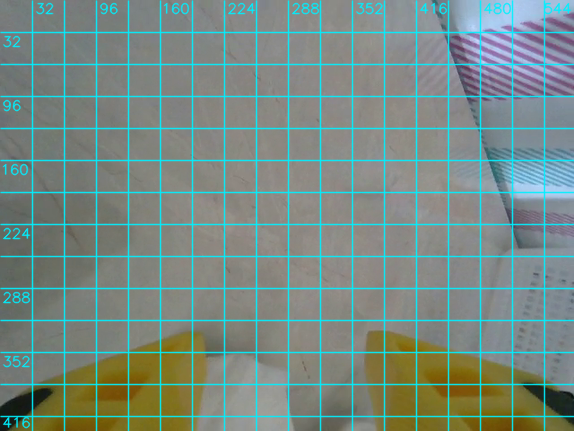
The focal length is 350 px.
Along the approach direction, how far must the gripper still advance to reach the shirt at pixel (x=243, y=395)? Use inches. ~1.9 inches
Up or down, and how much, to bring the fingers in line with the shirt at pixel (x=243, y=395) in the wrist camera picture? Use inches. Down 3.2 inches
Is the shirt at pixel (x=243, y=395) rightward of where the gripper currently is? No
